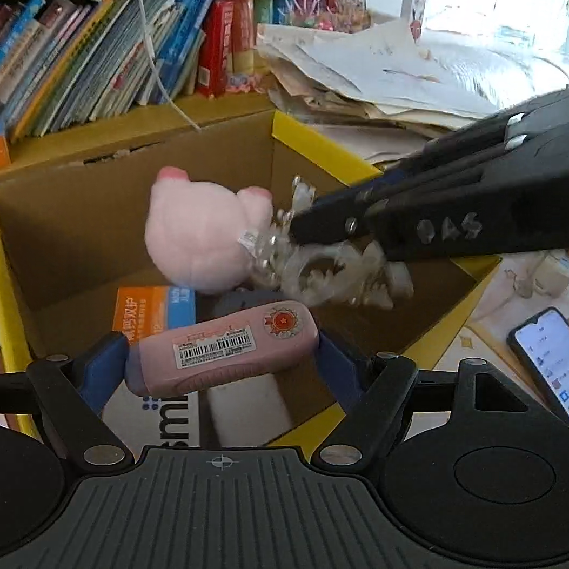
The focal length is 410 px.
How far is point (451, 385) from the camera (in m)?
0.083
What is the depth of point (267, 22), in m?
0.540
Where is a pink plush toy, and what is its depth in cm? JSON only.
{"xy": [196, 223], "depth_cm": 24.3}
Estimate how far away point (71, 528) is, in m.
0.042
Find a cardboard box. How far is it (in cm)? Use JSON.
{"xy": [61, 231], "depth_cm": 27.2}
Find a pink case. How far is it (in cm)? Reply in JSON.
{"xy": [266, 338], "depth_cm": 13.8}
